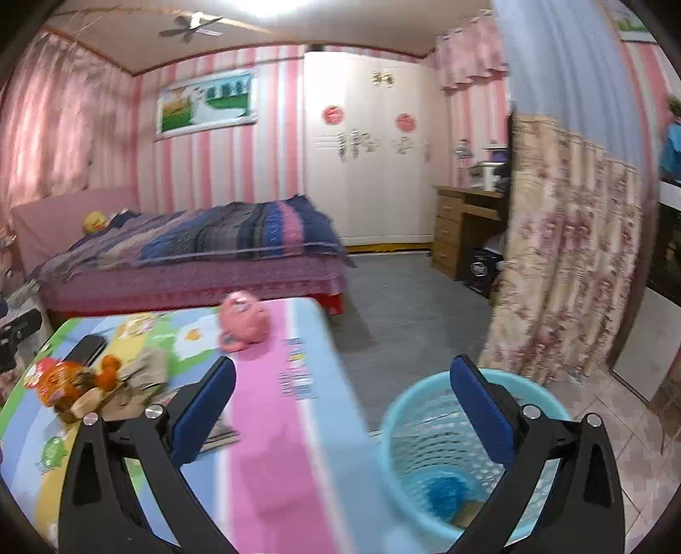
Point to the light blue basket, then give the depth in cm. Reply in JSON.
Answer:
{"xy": [408, 431], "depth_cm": 28.9}

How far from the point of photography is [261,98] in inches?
94.89

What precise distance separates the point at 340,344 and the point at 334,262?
395mm

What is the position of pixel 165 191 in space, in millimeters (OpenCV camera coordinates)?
(-2146, -1072, 2546)

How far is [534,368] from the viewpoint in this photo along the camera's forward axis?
0.687m

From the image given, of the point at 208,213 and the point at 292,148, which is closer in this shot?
the point at 208,213

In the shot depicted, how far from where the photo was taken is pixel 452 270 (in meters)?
1.977

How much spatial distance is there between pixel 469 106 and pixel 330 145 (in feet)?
4.977

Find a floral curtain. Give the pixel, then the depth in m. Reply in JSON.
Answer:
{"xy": [562, 256], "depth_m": 0.552}

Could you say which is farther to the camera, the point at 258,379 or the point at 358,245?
the point at 358,245

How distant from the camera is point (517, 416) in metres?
0.060

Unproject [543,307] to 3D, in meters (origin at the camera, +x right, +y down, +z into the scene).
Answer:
(0.605, 0.084, 0.609)

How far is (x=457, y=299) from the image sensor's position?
65.14 inches

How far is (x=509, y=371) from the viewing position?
0.659 m

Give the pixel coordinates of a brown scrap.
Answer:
[465,513]

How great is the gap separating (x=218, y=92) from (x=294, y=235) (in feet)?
8.532

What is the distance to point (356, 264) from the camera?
2.349m

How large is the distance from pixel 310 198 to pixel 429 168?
1.296 m

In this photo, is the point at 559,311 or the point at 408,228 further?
the point at 408,228

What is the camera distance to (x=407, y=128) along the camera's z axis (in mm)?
2319
